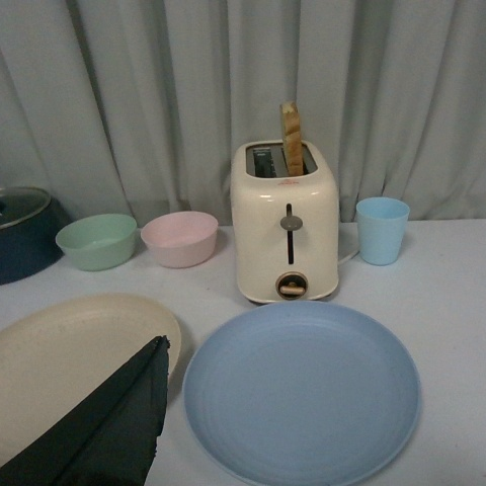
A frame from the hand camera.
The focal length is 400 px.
Q: The blue plate at [302, 389]: how far in front of the fingers, along the direction the hand points? Round it. Don't use digits.
A: twenty centimetres
Q: Where is the beige plate at [56, 371] left-right relative to the gripper fingers, and how far? Round it. Don't use digits.
A: left by twenty-five centimetres
Q: To aim straight at the beige plate at [56, 371], how far up or down in the gripper's frame should the gripper travel? Round it. Don't use digits.
A: down by twenty-six centimetres
